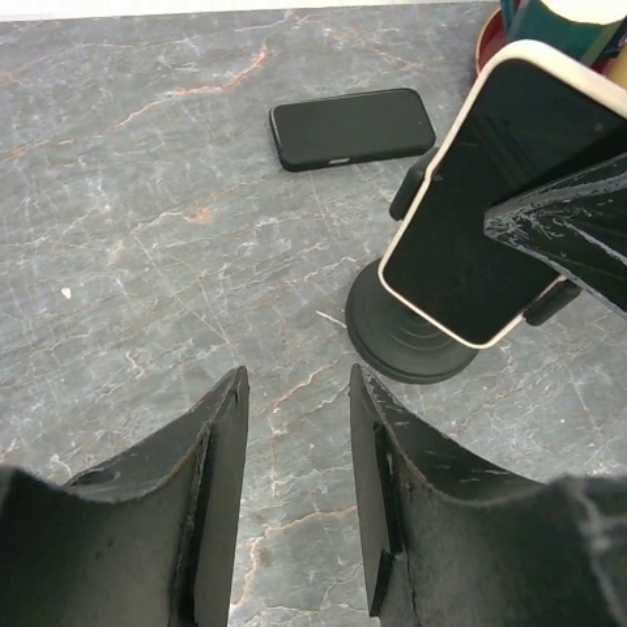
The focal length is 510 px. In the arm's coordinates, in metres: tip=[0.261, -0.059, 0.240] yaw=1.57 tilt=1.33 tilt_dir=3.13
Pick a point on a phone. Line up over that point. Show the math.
Phone: pixel (374, 124)
Spot straight below the gripper: (287, 486)
Error right in the picture ≈ 0.078 m
Error up in the picture ≈ 0.325 m
Picture right, in the arm's axes = (cos(yaw), sin(yaw)) = (cos(1.57), sin(1.57)) = (0.001, 1.000)
Picture up, in the arm's axes = (-sin(yaw), cos(yaw)) = (-1.000, 0.001)
Move = error right · picture right + error up · picture up = 0.078 · (0.001, 1.000) + 0.325 · (-1.000, 0.001) = (-0.325, 0.078) m
New position = tip + move = (0.261, -0.059) + (-0.325, 0.078) = (-0.064, 0.019) m
Length of the move = √((-0.325)² + 0.078²) = 0.334 m
Lined up to begin with (within 0.02 m)? 0.334 ≥ 0.02, so no
